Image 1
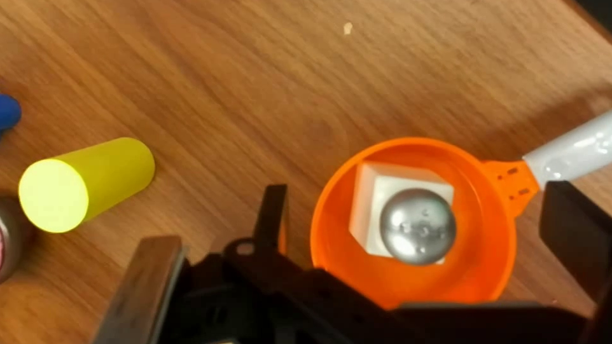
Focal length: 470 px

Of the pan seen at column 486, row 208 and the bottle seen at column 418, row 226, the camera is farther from the pan.
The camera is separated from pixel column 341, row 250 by 220 mm.
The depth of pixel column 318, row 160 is 235 mm.
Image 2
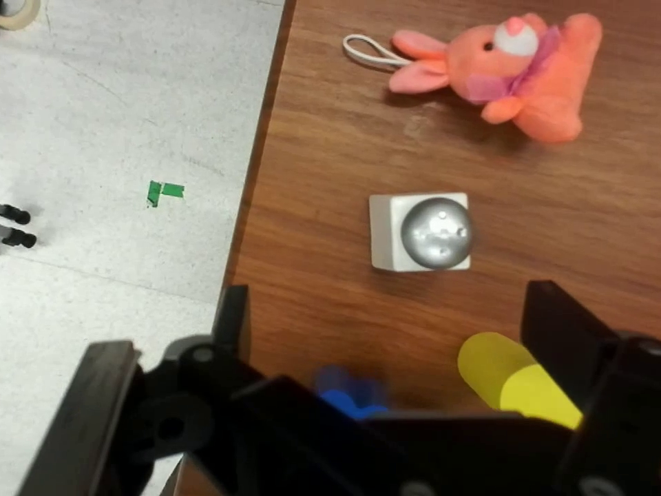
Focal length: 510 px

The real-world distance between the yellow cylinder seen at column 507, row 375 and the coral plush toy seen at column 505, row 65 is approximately 129 mm.
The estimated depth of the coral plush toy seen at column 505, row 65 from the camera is 221 mm.
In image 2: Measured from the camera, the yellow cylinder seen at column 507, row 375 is 195 mm away.
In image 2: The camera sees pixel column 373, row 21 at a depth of 252 mm.
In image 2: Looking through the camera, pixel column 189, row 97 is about 1009 mm away.
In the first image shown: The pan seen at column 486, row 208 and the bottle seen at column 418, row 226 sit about 80 mm from each other.
